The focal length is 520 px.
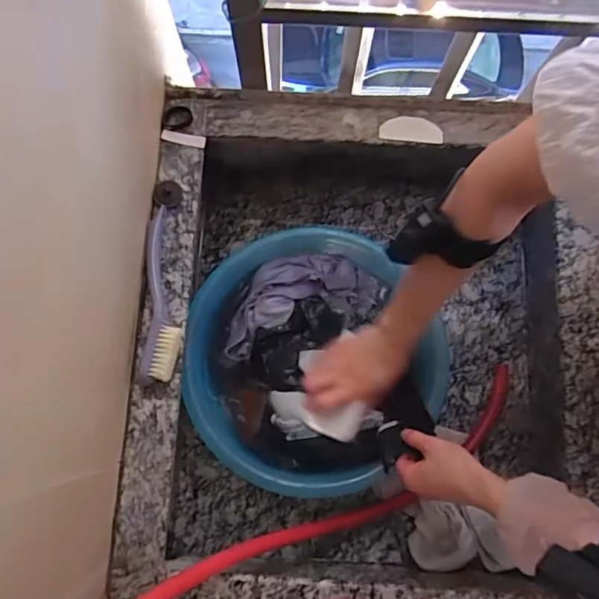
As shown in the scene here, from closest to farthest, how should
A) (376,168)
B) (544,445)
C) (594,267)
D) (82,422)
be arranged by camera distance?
1. (82,422)
2. (594,267)
3. (544,445)
4. (376,168)

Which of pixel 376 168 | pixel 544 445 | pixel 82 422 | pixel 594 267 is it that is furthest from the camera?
pixel 376 168

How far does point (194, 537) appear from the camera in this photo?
2.471ft

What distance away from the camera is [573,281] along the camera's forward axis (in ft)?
2.152

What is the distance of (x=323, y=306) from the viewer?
2.407ft

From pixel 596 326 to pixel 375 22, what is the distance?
0.453 meters

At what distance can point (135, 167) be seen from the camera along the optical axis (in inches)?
26.59

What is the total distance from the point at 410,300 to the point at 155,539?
0.410m

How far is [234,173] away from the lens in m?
0.879

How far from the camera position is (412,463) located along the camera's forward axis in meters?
0.592

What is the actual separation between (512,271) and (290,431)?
0.442m

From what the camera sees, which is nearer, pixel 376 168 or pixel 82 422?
pixel 82 422

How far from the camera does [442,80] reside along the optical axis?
27.41 inches

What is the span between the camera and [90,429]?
1.954 ft

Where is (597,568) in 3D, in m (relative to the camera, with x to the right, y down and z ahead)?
(0.235, 0.211, 0.407)

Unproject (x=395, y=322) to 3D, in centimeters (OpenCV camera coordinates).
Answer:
(11.9, 2.9, 63.8)

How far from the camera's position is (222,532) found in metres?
0.754

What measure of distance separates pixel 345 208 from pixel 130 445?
492 millimetres

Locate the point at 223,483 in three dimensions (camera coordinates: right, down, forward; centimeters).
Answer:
(-11.3, 27.4, 76.8)

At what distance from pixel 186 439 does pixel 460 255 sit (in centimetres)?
49.1

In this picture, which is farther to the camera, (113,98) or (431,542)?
(431,542)

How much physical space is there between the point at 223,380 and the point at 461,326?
0.379m

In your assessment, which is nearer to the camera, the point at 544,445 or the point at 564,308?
the point at 564,308
